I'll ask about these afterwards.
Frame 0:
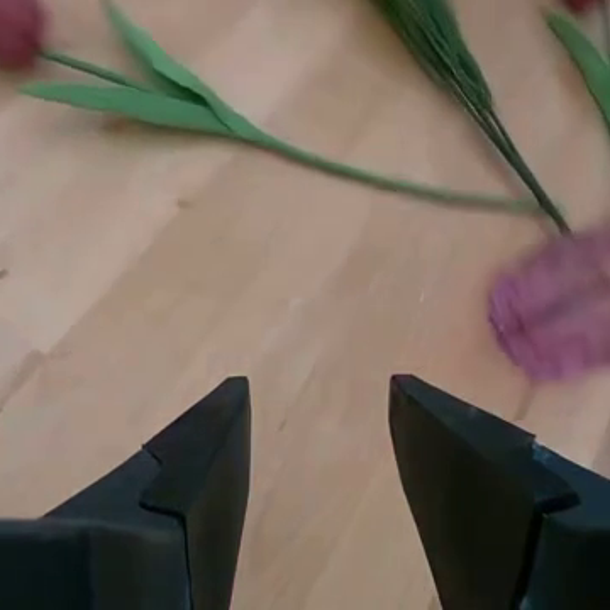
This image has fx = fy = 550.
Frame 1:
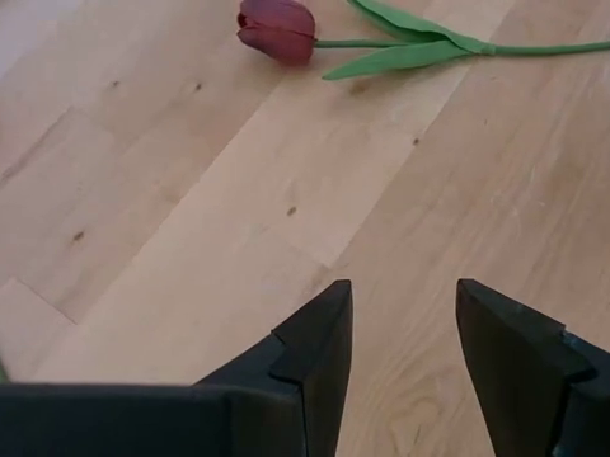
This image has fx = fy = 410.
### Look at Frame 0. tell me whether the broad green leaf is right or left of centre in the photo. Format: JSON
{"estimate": "left"}

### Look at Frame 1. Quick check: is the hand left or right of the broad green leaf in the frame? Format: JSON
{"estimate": "left"}

